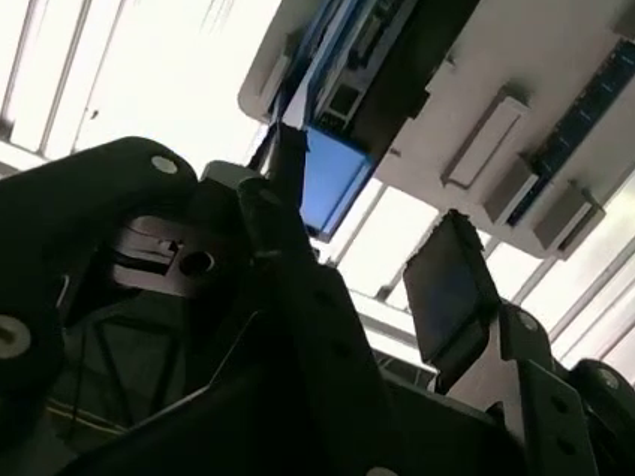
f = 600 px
Guess how far pixel [435, 104] is from the lens. In cm, please. Just the number. 30.1
Find the distance between pixel [125, 86] and pixel [15, 276]. In cm, please. Just the number. 26.2
So how far away from us is pixel [616, 104] in this picture, in cm? Just the number. 30.2
